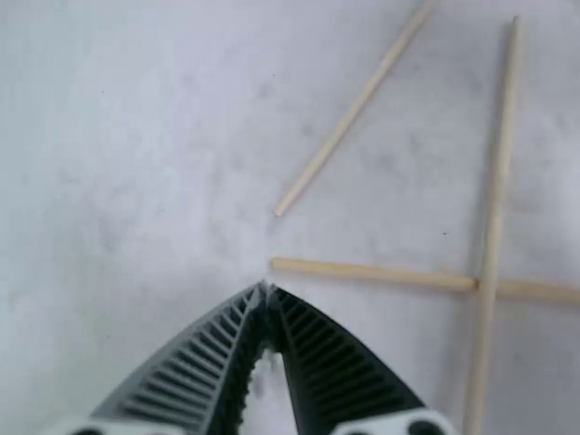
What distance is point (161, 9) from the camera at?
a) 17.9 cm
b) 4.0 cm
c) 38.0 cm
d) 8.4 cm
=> a
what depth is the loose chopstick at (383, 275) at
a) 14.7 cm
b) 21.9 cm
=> a
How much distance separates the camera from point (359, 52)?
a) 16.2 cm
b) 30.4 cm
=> a
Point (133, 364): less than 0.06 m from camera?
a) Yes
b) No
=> b
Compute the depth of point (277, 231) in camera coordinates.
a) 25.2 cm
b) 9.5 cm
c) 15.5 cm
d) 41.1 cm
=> c
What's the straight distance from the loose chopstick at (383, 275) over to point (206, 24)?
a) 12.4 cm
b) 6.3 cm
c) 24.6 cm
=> a
